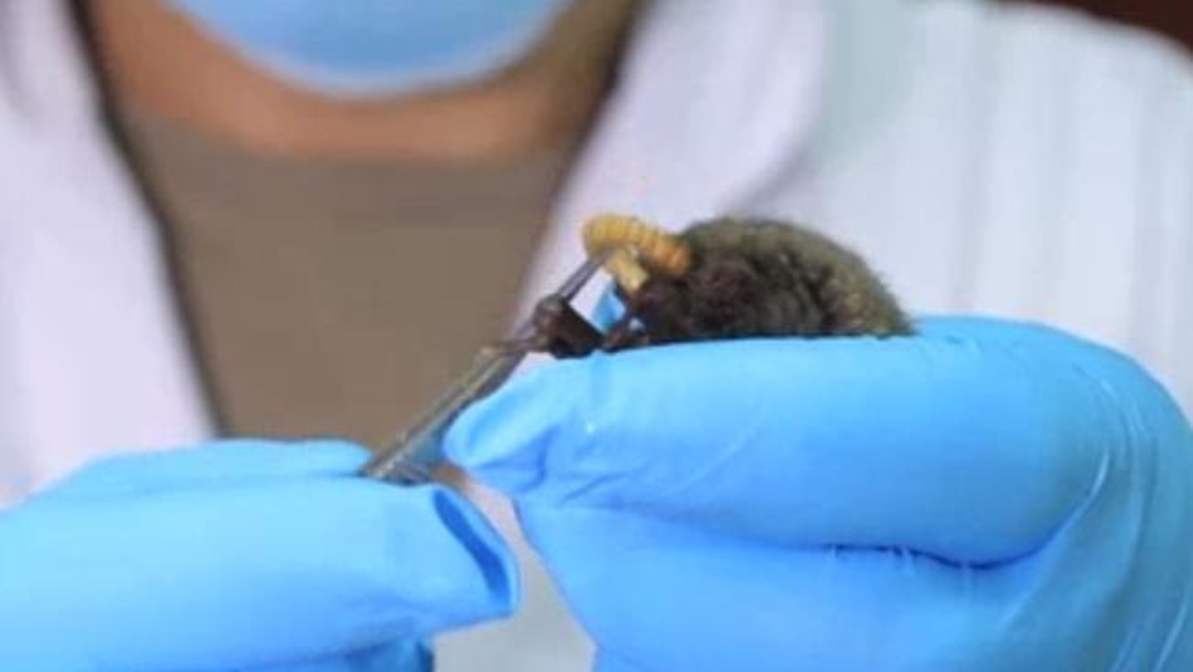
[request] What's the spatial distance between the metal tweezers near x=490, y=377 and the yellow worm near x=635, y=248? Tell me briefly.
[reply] The distance is about 2.2 cm.
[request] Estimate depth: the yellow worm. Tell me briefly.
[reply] Around 43.8 cm.
